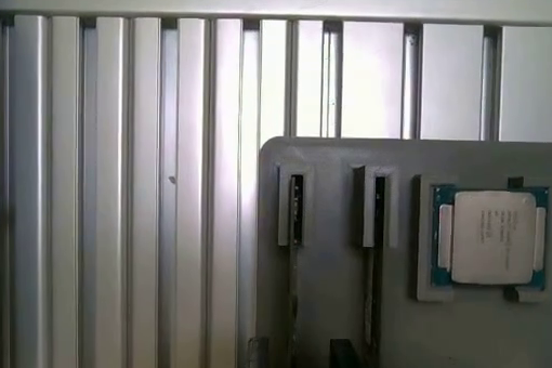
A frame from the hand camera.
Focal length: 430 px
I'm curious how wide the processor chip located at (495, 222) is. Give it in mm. Around 38 millimeters
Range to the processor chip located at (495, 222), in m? Around 0.190 meters
